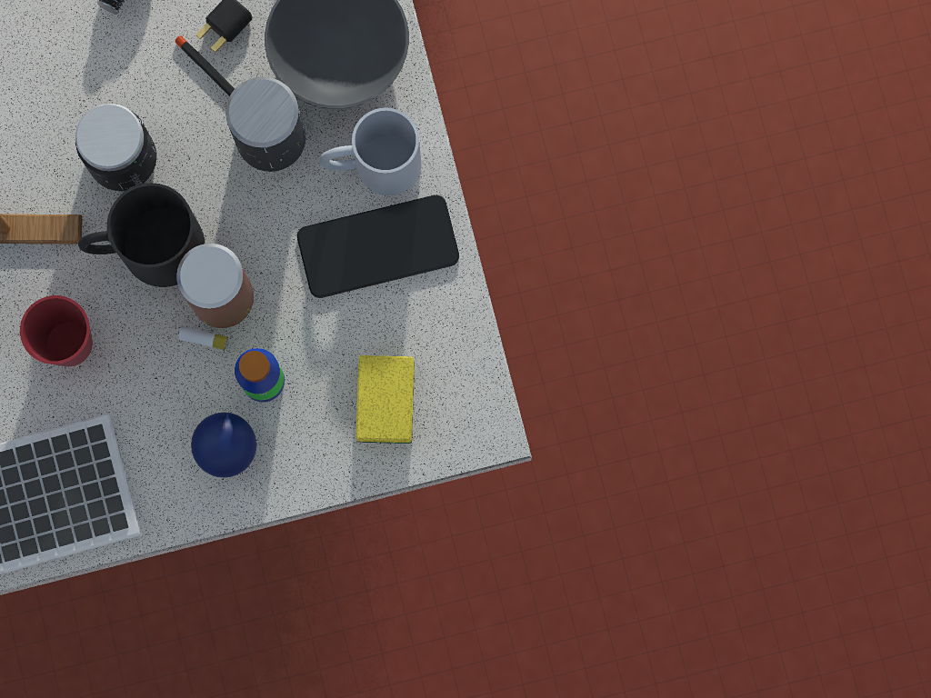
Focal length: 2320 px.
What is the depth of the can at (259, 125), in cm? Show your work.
Real size ~ 7.2 cm
Edge pixels: (232, 135), (299, 113)
Apparent size = sqrt((299 - 232)**2 + (135 - 113)**2) = 71 px
Depth = focal length * real size / apparent size = 2320 * 7.2 / 71 = 235.3 cm
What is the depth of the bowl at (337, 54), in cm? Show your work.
Real size ~ 14.7 cm
Edge pixels: (266, 54), (406, 54)
Apparent size = 406 - 266 = 140 px
Depth = focal length * real size / apparent size = 2320 * 14.7 / 140 = 243.6 cm
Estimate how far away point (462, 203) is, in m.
2.438
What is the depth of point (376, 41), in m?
2.461
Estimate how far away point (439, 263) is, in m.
2.419
